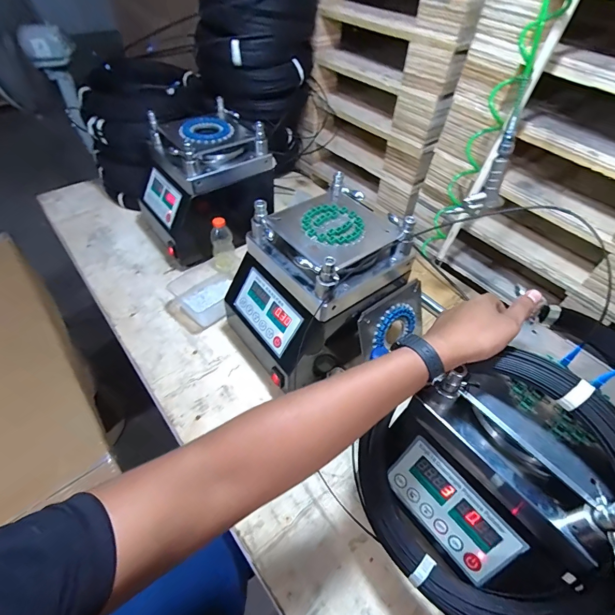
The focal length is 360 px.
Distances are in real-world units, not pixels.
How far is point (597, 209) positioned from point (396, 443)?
2.364 feet

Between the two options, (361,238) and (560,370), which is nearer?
(560,370)

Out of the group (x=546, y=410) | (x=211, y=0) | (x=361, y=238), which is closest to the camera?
(x=546, y=410)

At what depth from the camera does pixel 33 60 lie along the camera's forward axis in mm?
1494

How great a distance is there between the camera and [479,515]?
16.35 inches

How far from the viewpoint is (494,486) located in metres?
0.500

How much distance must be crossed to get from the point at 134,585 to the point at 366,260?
47.0 centimetres

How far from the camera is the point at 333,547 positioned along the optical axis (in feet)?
1.726

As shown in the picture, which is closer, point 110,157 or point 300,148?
point 110,157

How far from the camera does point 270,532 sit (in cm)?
53.8

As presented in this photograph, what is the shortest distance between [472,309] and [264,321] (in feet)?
1.176

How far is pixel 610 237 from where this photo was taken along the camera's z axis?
72.3 centimetres

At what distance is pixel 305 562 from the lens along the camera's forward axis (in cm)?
51.4

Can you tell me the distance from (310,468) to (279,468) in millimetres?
34

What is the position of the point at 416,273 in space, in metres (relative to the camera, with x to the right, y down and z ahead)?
(0.288, -0.089, 0.936)

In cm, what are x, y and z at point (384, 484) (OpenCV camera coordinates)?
(9.8, 22.7, 45.5)

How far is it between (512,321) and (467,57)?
2.329 feet

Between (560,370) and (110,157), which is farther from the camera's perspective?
(110,157)

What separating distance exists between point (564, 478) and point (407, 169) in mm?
917

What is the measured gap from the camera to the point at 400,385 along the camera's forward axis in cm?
33.9

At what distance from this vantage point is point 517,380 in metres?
0.406

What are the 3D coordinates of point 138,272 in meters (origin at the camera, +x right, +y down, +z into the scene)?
(-0.424, -0.088, 0.892)

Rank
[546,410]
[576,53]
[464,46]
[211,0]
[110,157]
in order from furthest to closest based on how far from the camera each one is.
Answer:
[110,157]
[211,0]
[464,46]
[576,53]
[546,410]
